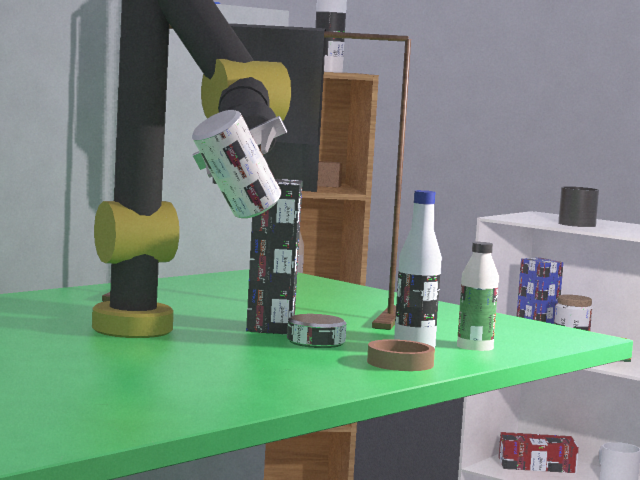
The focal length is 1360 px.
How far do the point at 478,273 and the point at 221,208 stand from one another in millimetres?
721

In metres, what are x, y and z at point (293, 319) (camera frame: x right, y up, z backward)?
(-0.038, -0.115, -1.962)

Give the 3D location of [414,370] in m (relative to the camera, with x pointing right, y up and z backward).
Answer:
(0.127, -0.176, -1.832)

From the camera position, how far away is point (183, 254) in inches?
98.54

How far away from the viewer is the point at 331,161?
3591mm

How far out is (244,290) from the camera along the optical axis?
2.389 m

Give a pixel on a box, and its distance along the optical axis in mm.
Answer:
(275, 262), 2012 mm

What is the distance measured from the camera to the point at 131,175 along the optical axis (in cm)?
192.9

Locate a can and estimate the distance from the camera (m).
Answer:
(316, 330), 1.937 m

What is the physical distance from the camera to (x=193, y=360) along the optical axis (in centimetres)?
181.9

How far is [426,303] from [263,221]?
0.273m

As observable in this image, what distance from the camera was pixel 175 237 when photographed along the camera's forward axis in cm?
195.6

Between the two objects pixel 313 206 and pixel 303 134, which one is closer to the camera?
pixel 303 134

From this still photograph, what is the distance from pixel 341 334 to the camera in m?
1.957

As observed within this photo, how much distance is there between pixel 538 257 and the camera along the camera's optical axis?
10.688ft

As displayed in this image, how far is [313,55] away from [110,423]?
0.856 metres

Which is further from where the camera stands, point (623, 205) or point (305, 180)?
point (623, 205)

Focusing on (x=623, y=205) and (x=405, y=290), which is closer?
(x=405, y=290)

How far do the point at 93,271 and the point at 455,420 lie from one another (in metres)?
2.567
